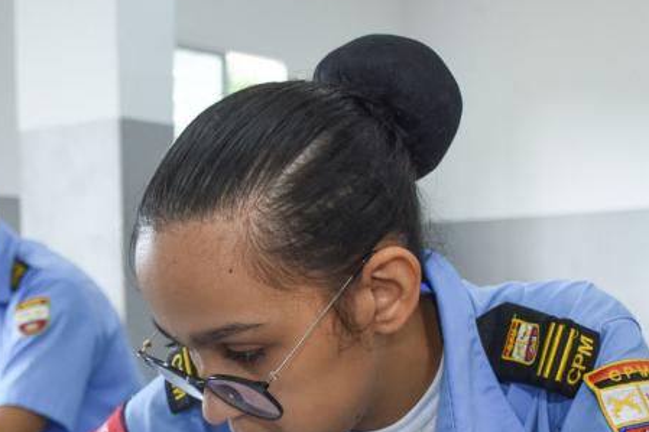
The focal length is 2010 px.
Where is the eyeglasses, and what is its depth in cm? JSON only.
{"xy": [234, 385], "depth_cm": 120.5}
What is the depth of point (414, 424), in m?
1.321
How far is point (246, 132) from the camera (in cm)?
121.5
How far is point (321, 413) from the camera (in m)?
1.225
